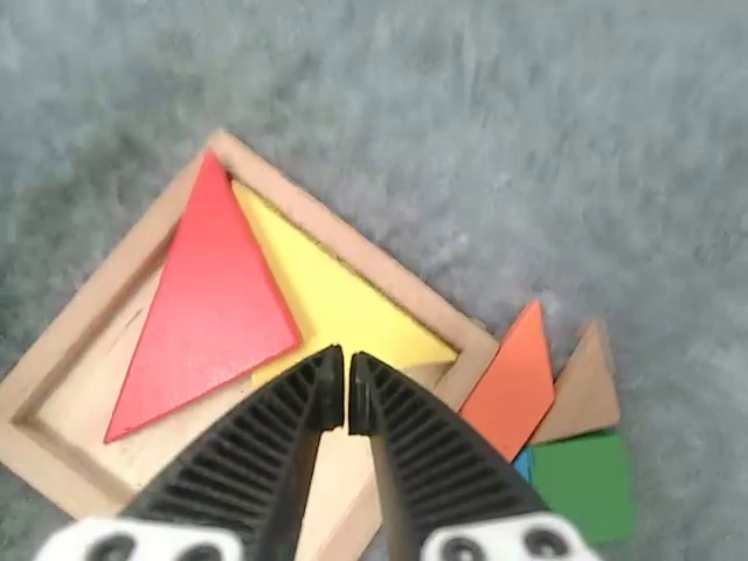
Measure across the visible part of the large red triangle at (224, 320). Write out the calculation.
Physical size ≈ 4.9 cm
Opposite edges: (154, 296), (297, 345)
Apparent size = √((297 − 154)² + (345 − 296)²) = 151 px
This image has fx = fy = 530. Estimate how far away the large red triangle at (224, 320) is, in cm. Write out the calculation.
Depth = focal length × physical size / apparent size = 530 × 4.9 / 151 = 17.2 cm
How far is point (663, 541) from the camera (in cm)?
18.8
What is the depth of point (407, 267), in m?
0.19
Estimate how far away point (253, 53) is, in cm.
19.9
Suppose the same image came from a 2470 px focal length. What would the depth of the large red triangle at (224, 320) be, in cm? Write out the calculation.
Depth = focal length × physical size / apparent size = 2470 × 4.9 / 151 = 80.2 cm
